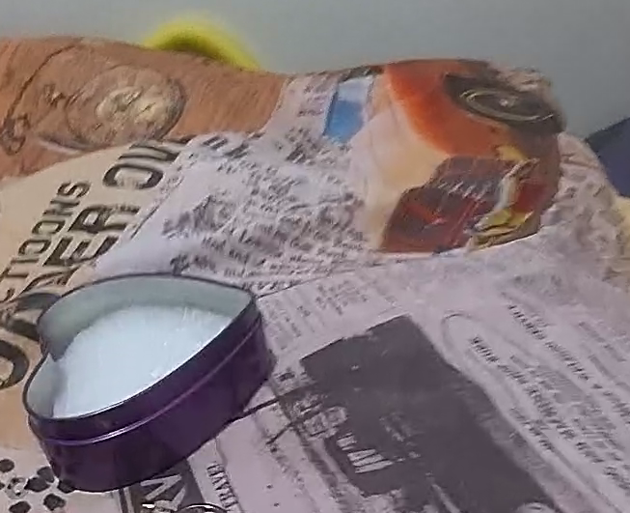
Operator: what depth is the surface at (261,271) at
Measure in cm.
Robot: I'd estimate 32.6 cm.
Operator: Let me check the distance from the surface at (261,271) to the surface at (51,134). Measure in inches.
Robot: ~14.1 in
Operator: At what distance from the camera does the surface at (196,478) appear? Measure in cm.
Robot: Its depth is about 19.1 cm.
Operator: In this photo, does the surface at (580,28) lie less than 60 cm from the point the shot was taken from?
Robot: No
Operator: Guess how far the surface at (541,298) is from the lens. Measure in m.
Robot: It's 0.280 m away.
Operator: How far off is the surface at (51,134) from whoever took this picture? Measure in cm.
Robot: Its depth is about 55.6 cm.
